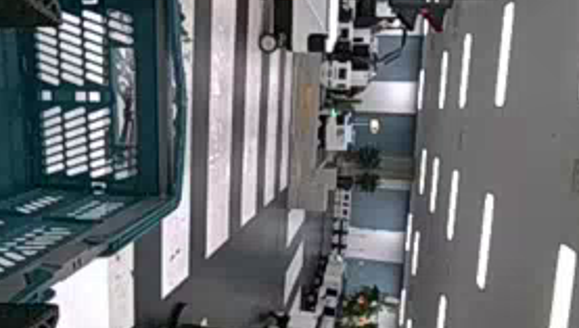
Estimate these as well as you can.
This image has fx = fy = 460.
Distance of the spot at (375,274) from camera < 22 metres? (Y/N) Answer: Y.
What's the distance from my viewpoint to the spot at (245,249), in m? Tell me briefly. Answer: From where the picture was taken, the spot at (245,249) is about 4.45 metres away.
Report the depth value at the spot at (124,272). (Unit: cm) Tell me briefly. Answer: The spot at (124,272) is at a depth of 208 centimetres.
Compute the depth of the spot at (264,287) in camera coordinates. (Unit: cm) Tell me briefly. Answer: The spot at (264,287) appears at a camera distance of 544 centimetres.
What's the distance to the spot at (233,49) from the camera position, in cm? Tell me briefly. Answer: The spot at (233,49) appears at a camera distance of 358 centimetres.
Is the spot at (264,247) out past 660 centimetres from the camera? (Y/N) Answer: N.
